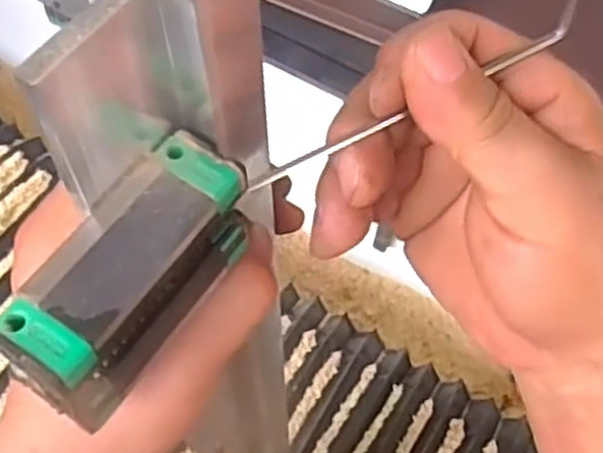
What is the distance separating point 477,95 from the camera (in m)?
0.23

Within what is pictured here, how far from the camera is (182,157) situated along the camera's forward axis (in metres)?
0.22

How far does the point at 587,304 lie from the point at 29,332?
161mm

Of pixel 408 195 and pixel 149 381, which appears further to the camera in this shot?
pixel 408 195

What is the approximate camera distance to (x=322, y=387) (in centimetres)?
85.9

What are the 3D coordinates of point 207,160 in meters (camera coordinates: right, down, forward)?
(-0.026, -0.019, 0.216)

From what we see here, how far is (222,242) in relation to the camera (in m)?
0.24

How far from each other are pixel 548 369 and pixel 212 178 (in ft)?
0.46

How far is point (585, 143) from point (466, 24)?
5.3 cm

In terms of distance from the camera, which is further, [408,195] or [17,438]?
[408,195]

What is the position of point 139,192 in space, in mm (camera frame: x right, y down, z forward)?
(-45, -9, 211)

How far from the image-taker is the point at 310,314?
2.950ft

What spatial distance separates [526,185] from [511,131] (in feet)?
0.05

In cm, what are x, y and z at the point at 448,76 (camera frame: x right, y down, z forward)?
(4.4, -4.4, 22.8)

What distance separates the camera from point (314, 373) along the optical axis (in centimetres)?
86.7

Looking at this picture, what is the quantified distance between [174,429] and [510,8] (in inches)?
38.38

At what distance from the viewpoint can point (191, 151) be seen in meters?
0.22

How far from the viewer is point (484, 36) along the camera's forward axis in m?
0.25

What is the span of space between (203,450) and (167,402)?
45.4cm

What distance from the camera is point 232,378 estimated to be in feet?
2.27
